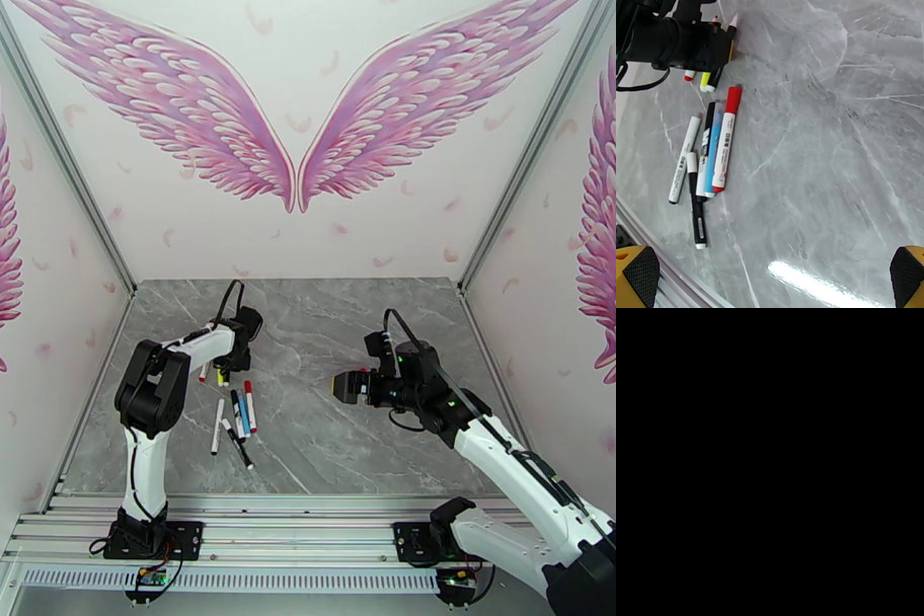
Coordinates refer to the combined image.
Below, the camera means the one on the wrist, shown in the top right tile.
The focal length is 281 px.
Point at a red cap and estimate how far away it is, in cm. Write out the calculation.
Pixel: (733, 99)
Endpoints: (731, 112), (736, 86)
Span in pixels = √((736 − 731)² + (112 − 86)²) = 26 px
Actual span ≈ 3.8 cm
Distance from the camera = focal length × actual span ÷ span in pixels = 281 × 3.8 ÷ 26 = 41.1 cm
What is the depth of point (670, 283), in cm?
39.0
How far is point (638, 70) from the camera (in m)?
0.645
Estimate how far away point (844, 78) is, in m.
0.301
